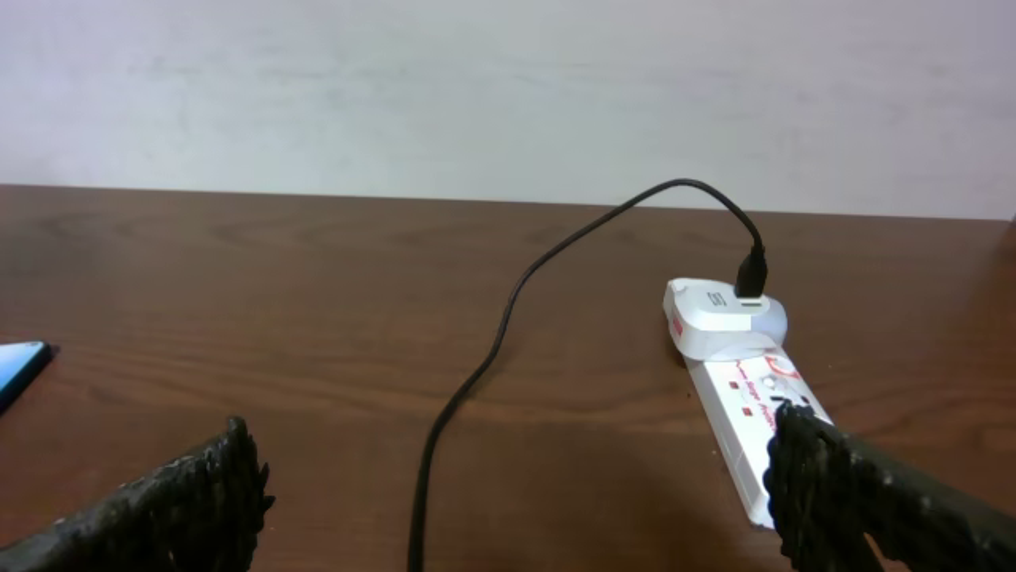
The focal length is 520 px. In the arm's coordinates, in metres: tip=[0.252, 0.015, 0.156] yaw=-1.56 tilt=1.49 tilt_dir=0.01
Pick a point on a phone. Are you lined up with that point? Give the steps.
Phone: at (26, 356)
Going straight down, the gripper lands: below the picture
Offset right in the picture: about -0.331 m
Offset up in the picture: about 0.216 m
Picture right, in the arm's axes = (cos(yaw), sin(yaw)) = (cos(-1.56), sin(-1.56)) = (0.011, -1.000)
Picture up, in the arm's axes = (-sin(yaw), cos(yaw)) = (1.000, 0.011)
Move = offset right * picture right + offset up * picture up = -0.331 * (0.011, -1.000) + 0.216 * (1.000, 0.011) = (0.212, 0.333) m
New position = tip + move = (0.252, 0.015) + (0.212, 0.333) = (0.464, 0.348) m
Length of the move = sqrt(0.212^2 + 0.333^2) = 0.395 m
Lined up (within 0.02 m)? 0.395 >= 0.02, so no
